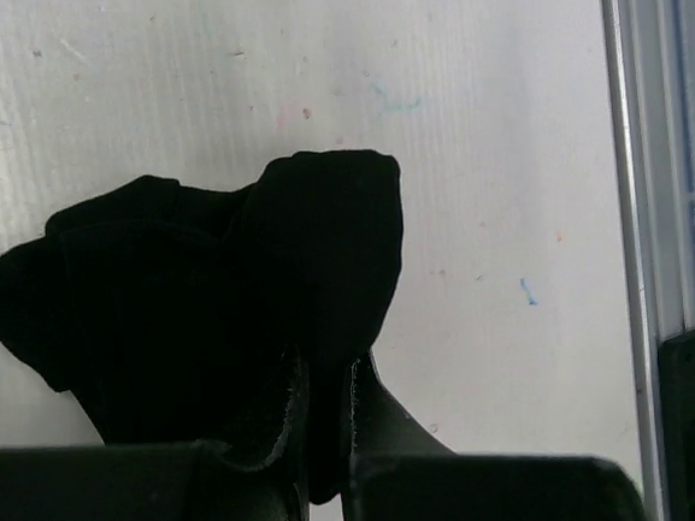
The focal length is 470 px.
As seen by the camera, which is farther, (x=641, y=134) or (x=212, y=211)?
(x=641, y=134)

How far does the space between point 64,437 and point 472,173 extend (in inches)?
6.96

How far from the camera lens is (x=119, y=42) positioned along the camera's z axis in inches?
5.52

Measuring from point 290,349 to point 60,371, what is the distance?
59 millimetres

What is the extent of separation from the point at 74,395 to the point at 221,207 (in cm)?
6.4

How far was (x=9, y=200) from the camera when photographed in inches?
4.97

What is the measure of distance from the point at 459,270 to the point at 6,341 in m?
0.157

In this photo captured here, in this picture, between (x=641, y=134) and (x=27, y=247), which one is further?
(x=641, y=134)

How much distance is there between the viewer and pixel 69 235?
0.120 metres

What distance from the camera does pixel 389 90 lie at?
186 mm

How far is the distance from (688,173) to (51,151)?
335mm

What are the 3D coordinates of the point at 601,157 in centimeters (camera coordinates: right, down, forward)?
(13.9, -5.7, 25.2)

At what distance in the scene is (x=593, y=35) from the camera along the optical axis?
0.251m

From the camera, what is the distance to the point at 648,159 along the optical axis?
26.7cm

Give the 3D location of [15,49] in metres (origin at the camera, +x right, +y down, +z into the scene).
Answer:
(-0.088, -0.056, 0.128)

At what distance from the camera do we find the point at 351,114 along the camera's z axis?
177 millimetres

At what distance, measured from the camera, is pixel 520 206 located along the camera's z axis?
8.67 inches

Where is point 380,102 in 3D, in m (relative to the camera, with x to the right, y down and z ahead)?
(0.013, -0.061, 0.183)

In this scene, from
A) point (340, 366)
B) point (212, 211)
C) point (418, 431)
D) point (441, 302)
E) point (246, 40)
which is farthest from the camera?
point (441, 302)

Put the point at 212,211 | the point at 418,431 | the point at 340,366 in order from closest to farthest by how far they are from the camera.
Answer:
the point at 418,431, the point at 340,366, the point at 212,211

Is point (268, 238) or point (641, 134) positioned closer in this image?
point (268, 238)

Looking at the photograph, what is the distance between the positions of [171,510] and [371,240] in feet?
0.319

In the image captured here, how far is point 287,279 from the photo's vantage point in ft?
0.396
